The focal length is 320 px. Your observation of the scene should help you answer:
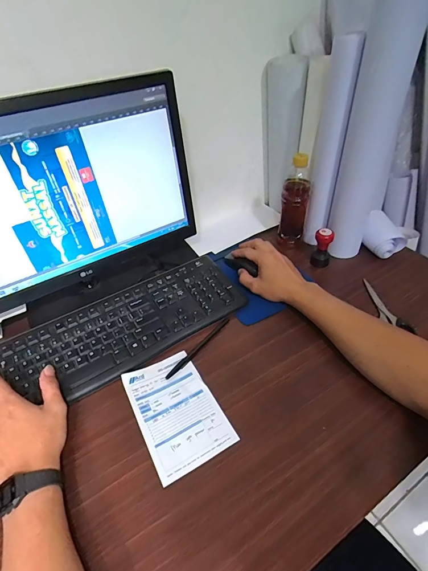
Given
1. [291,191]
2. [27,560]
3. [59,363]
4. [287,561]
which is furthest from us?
[291,191]

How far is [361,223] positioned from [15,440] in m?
0.679

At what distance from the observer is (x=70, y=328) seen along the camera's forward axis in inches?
20.77

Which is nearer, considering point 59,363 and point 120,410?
point 120,410

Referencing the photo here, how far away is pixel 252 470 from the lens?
379 millimetres

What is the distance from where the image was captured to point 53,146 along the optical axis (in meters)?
0.426

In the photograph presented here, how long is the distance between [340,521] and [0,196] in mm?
567

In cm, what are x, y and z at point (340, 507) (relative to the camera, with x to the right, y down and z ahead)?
(14.0, 24.4, 35.0)

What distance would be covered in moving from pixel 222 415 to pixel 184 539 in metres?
0.139

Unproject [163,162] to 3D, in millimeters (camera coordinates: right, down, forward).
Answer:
(-87, -210, 542)

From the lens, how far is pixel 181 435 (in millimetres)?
412

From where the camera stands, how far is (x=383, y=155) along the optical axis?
0.791 meters

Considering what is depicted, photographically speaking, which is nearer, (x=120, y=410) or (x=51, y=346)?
(x=120, y=410)

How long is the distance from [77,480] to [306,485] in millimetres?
272

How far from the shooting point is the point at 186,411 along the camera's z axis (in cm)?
43.7

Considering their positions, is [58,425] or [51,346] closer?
[58,425]

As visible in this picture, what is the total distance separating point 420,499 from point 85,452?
1.082 m

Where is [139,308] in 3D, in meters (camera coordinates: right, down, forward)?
(-0.130, 0.039, 0.553)

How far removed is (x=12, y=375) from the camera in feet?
1.534

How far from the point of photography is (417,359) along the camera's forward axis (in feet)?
1.292

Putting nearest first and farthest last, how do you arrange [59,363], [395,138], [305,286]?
[59,363] < [305,286] < [395,138]

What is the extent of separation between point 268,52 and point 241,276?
0.430 metres

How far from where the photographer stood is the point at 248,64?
642 millimetres
